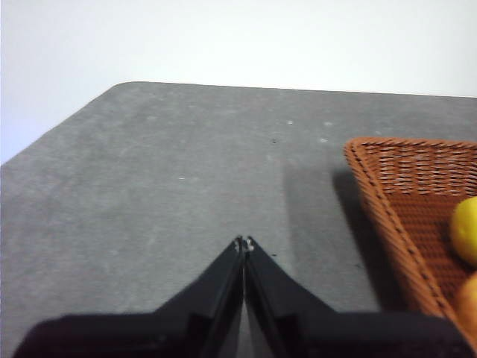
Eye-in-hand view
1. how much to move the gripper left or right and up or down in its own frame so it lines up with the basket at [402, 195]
176 mm to the right, 77 mm down.
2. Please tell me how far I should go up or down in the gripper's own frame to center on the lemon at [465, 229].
62 mm down.
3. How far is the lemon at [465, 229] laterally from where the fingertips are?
178 mm to the right.
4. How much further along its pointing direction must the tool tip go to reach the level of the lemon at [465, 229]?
127 mm.
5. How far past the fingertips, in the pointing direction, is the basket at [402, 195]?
233 mm.
